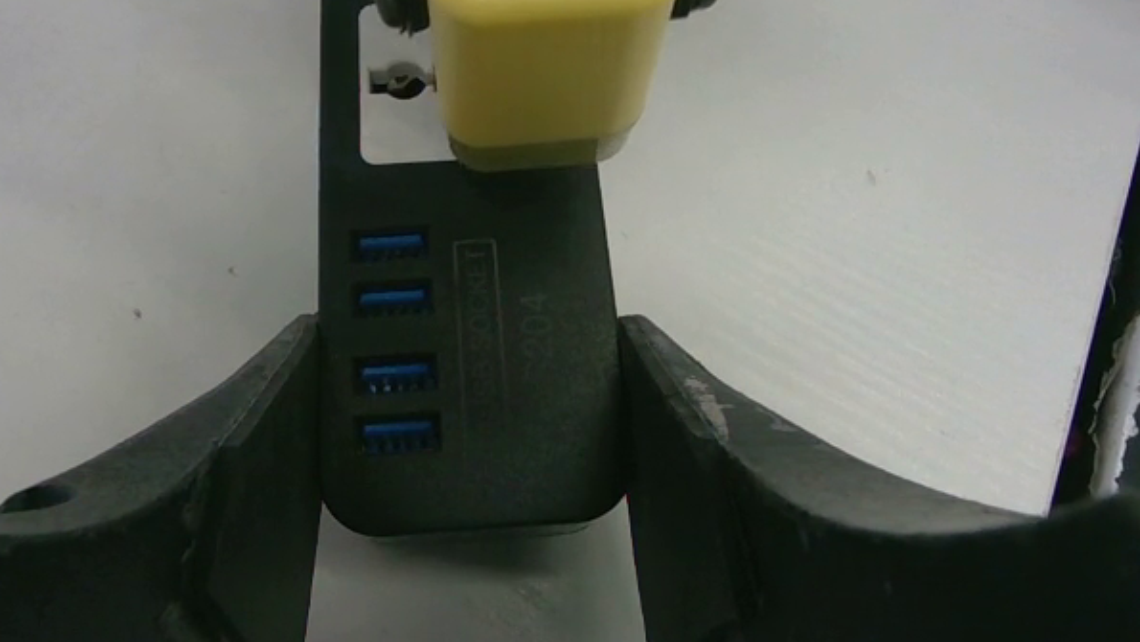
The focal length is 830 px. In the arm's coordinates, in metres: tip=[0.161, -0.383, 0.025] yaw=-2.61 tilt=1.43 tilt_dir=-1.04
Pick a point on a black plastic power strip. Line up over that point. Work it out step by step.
Black plastic power strip: at (537, 411)
Going straight down, the gripper lands at: (479, 334)
Offset right in the image ≈ 0.009 m
Offset up in the image ≈ -0.019 m
Image right, in the arm's axes = (cos(yaw), sin(yaw)) = (cos(-2.61), sin(-2.61)) = (-0.862, -0.507)
Image up, in the arm's axes = (-sin(yaw), cos(yaw)) = (0.507, -0.862)
Move = offset right × image right + offset up × image up = 0.009 × (-0.862, -0.507) + (-0.019) × (0.507, -0.862) = (-0.017, 0.012) m
Goal = tip + move = (0.161, -0.383) + (-0.017, 0.012) = (0.144, -0.371) m
Length of the move = √((-0.017)² + 0.012²) = 0.021 m
Lined up to begin with (within 0.02 m)? 0.021 ≥ 0.02, so no
